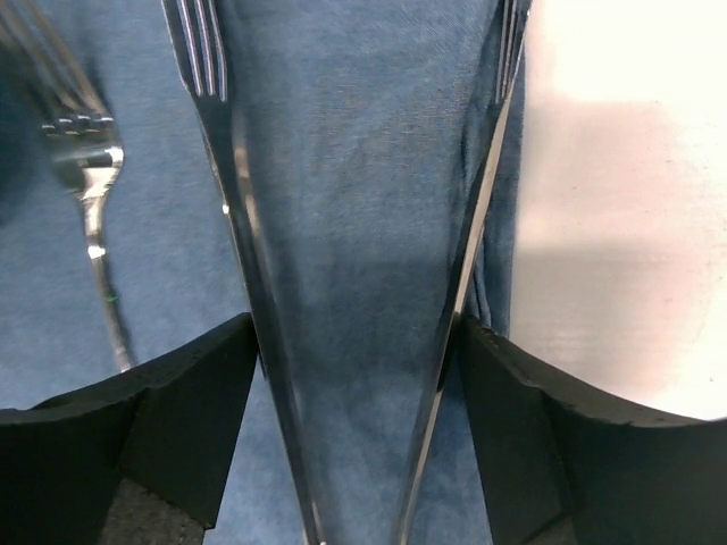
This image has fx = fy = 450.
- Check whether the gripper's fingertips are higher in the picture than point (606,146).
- No
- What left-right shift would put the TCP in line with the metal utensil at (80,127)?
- Left: 3.6 inches
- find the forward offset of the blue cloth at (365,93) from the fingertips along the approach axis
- 1.8 inches
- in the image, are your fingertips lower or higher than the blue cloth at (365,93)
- Lower
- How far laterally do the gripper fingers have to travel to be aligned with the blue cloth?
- Right: 0.1 inches
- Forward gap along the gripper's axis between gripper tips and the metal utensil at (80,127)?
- 1.9 inches
